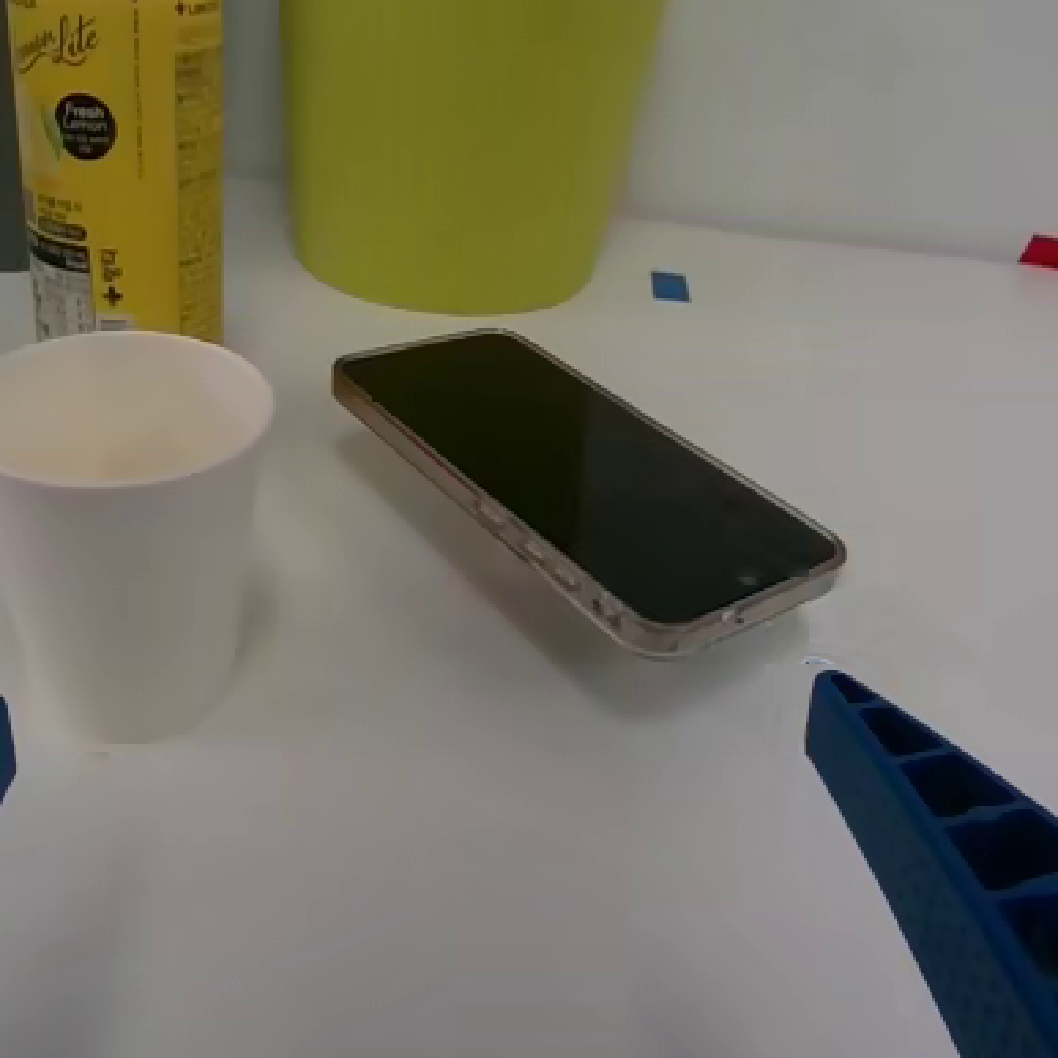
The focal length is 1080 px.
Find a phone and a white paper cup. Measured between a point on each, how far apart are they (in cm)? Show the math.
Phone: at (649, 539), depth ≈ 29.0 cm
White paper cup: at (116, 507), depth ≈ 21.8 cm
Difference across the image ≈ 12.5 cm
Depth difference = 29.0 - 21.8 = 7.2 cm
Straight-line distance = √(difference across the image² + depth difference²) = √(12.5² + 7.2²) = 14.4 cm
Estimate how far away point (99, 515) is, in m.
0.219
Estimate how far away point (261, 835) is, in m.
0.243
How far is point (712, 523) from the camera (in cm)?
30.0
